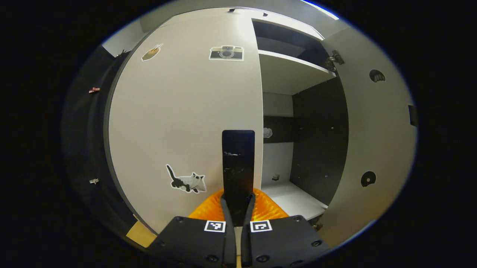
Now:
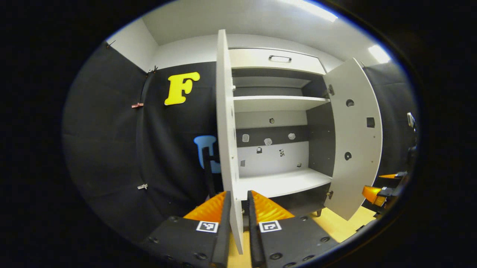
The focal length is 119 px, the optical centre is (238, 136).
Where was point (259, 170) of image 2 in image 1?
hidden
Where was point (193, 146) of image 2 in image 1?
hidden
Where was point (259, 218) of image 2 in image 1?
on the gripper
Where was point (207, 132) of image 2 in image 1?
hidden
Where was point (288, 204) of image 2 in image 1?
hidden
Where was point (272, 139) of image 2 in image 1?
hidden
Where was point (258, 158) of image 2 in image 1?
hidden
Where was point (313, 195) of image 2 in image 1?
hidden
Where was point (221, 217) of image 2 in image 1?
on the gripper
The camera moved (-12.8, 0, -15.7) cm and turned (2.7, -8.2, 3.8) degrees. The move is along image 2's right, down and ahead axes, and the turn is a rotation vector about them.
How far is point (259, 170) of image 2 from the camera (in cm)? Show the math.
Match in image 1: hidden, so can't triangulate
Depth by eye: about 65.7 cm
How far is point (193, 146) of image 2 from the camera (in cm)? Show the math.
Match in image 1: hidden, so can't triangulate
Depth by eye: about 68.4 cm
